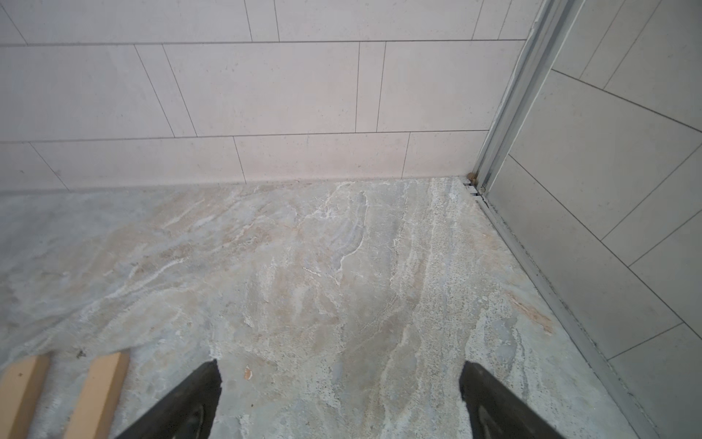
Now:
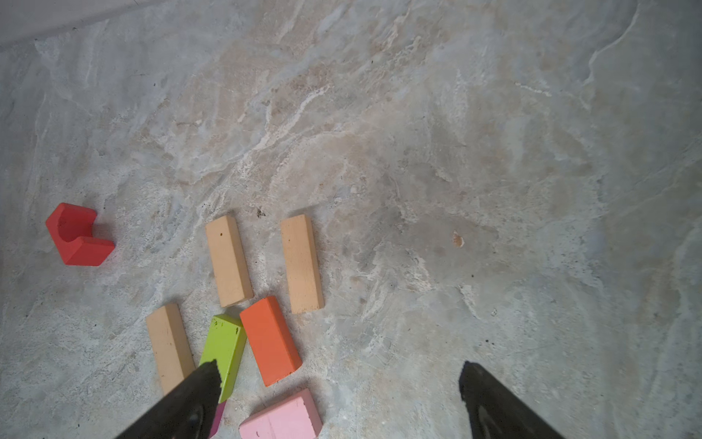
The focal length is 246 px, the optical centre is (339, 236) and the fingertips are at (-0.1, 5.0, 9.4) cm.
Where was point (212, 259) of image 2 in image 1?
out of view
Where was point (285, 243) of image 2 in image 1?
[87, 382]
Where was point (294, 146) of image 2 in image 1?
[143, 296]
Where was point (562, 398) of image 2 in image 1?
out of view
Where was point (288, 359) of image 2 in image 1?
out of view
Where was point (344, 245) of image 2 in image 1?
[151, 383]
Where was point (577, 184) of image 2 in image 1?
[329, 330]
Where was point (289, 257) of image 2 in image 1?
[85, 396]
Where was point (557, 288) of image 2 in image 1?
[311, 411]
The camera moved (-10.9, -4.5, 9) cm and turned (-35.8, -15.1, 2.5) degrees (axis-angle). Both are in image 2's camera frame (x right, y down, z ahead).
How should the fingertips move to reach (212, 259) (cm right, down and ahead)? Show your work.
In image 1: out of view, so can't triangulate
Depth by eye ~ 22.7 cm
Right of the camera ~ -11.7 cm
Down from the camera ~ 1.9 cm
Offset = (right, down, depth) - fingertips = (-11.7, 1.9, 22.7) - (-0.1, 5.0, 9.4) = (-11.6, -3.1, 13.3) cm
Between the fingers? no
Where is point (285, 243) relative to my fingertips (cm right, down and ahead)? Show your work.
In image 1: (87, 382)
Lens distortion: small, but non-square pixels can throw off triangulation
Depth by eye ~ 21.2 cm
Right of the camera = (x - centre x) * depth / focal length = (285 - 339) * 21.2 / 246 = -4.7 cm
Down from the camera = (y - centre y) * depth / focal length = (243 - 236) * 21.2 / 246 = 0.6 cm
Offset = (right, down, depth) - fingertips = (-4.7, 0.6, 21.2) - (-0.1, 5.0, 9.4) = (-4.6, -4.4, 11.8) cm
Between the fingers? no
